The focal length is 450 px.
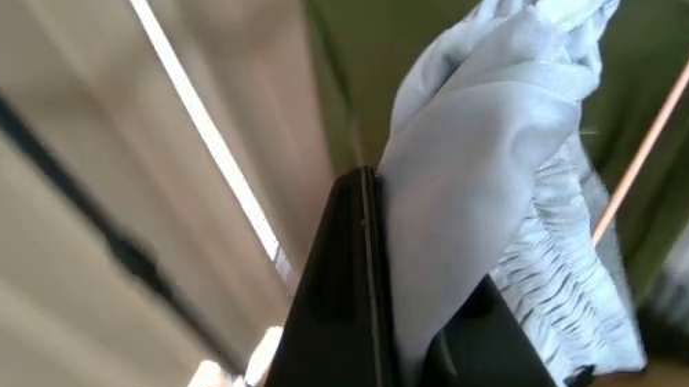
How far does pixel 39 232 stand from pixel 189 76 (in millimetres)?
340

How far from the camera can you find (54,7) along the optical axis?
465 mm

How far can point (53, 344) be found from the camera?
2.680ft

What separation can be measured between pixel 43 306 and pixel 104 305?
3.94 inches

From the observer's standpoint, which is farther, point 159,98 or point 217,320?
point 217,320

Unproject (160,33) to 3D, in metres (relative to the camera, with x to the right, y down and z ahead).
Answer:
(-0.214, -0.187, 0.527)

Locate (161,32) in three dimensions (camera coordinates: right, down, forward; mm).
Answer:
(-213, -189, 528)

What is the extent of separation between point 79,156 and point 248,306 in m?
0.508

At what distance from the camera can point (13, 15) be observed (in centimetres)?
46.2

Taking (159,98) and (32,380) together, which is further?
(32,380)

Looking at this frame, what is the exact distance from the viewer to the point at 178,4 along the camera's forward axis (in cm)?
51.0

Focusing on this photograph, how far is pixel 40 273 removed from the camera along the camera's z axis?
28.05 inches

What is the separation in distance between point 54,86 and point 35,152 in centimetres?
22.9

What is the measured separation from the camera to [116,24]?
0.498 metres

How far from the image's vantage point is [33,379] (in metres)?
0.851

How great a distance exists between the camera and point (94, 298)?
2.641 ft

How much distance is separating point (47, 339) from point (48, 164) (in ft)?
1.992

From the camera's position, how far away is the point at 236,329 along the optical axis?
0.999 meters

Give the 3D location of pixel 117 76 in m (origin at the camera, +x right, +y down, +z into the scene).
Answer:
(-0.270, -0.140, 0.538)

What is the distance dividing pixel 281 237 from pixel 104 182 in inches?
13.15
